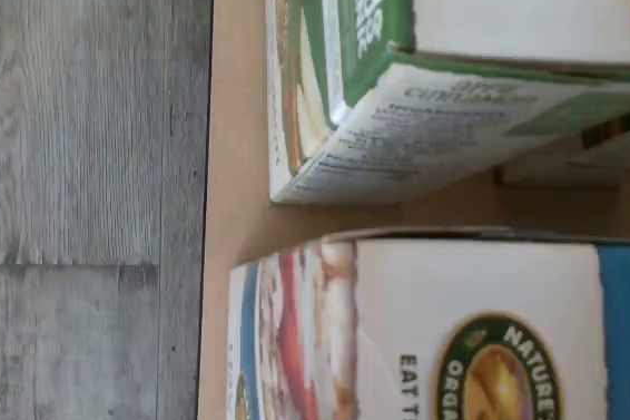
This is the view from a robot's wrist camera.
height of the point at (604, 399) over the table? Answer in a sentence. Its height is 0.203 meters.
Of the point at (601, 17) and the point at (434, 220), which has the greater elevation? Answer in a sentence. The point at (601, 17) is higher.
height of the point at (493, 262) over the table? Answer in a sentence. It's 0.203 meters up.
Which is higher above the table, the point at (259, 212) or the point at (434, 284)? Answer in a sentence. The point at (434, 284) is higher.
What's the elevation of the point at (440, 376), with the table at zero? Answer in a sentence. Its height is 0.204 meters.
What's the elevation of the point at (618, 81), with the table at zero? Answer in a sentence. It's 0.197 meters up.
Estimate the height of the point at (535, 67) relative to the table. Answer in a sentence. Its height is 0.202 meters.
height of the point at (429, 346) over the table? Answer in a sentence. It's 0.204 meters up.
